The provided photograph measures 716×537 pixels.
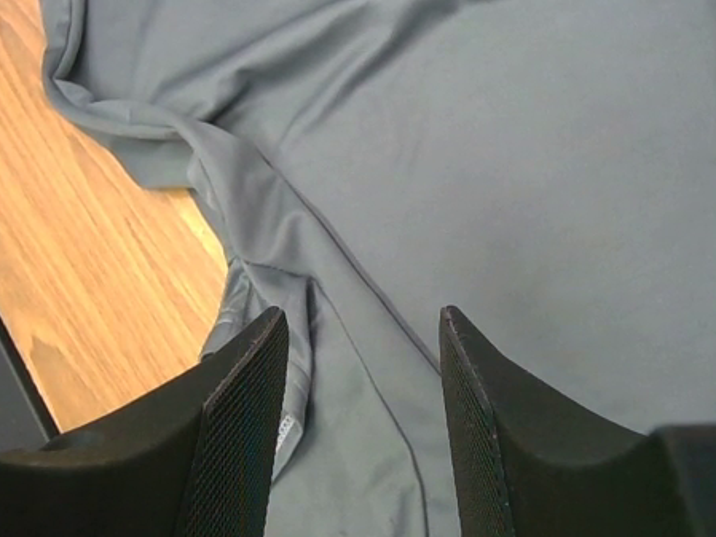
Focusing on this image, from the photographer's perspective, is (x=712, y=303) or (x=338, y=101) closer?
(x=712, y=303)

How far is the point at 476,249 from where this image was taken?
28.3 centimetres

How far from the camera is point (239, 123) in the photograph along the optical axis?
0.339 metres

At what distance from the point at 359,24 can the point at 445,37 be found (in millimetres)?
45

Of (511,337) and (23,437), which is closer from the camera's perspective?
(511,337)

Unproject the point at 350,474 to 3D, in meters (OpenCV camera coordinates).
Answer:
(-0.003, 0.097, 0.300)

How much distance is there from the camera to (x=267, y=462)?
126 mm

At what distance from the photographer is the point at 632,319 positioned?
25.4 cm

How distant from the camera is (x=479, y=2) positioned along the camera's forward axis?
0.290 meters

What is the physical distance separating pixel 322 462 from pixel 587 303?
0.145 meters

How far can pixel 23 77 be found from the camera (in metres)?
0.412

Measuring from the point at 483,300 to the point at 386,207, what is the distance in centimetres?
6.5

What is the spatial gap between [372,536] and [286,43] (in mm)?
245

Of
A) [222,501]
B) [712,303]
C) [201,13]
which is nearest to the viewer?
[222,501]

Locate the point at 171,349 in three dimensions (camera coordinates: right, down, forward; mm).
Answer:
(-101, 44, 347)

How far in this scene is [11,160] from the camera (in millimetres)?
409

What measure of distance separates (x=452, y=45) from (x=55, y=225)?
263mm

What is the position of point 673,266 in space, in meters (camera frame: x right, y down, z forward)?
(0.129, -0.001, 0.249)

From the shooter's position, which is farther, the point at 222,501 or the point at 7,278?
the point at 7,278

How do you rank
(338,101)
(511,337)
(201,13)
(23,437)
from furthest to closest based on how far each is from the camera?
(23,437), (201,13), (338,101), (511,337)

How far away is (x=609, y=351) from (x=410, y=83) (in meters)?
0.154

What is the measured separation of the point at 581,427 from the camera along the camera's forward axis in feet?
0.256

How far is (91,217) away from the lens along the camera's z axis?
0.378 metres
